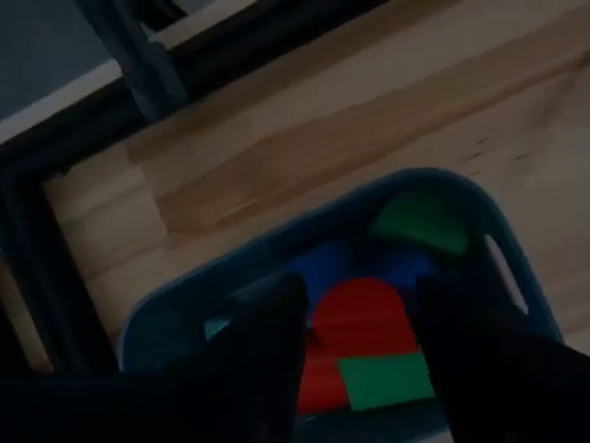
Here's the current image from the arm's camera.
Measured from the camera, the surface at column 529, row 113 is 17.5 cm away.
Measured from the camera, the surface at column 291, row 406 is 8.6 cm away.
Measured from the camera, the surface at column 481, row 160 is 18.1 cm away.
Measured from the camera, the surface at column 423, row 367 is 16.4 cm away.
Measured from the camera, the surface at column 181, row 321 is 19.1 cm away.
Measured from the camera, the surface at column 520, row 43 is 17.4 cm away.
